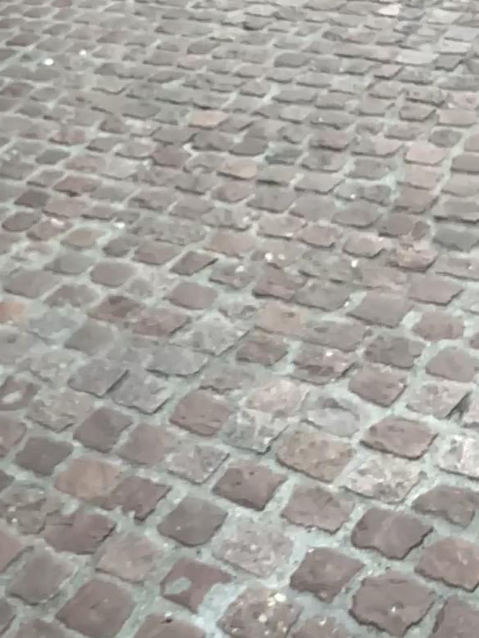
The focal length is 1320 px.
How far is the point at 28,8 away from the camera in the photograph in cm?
429

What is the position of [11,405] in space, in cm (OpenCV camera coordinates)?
(-41, 16, 239)

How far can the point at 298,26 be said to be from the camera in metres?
3.92

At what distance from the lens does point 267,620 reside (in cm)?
192

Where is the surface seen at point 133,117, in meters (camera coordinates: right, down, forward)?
(-0.28, -0.53, 3.45)

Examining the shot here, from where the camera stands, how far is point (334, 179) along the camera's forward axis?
3.07 m

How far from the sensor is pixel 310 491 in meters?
2.14

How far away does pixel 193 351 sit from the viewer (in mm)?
2499

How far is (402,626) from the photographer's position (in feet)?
6.20

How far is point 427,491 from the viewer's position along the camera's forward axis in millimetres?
2120

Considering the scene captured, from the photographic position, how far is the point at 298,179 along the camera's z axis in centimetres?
308
